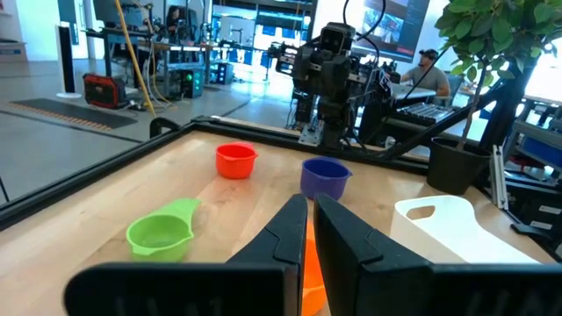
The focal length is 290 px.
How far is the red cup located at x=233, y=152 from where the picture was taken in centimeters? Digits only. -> 56.0
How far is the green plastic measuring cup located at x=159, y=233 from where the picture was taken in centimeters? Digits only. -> 33.6
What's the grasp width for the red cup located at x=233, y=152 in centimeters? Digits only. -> 6.8
